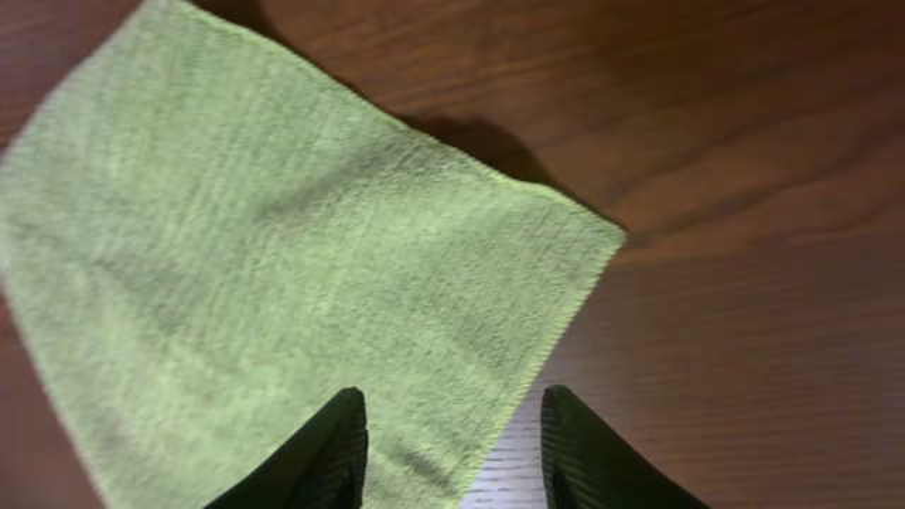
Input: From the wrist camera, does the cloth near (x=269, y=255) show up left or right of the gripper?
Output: Left.
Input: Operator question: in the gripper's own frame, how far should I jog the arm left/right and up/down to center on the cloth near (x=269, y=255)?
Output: Left: 0.089 m, down: 0.023 m.
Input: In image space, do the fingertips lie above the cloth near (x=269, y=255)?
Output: No.
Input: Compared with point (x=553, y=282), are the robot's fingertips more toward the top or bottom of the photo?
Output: Bottom.
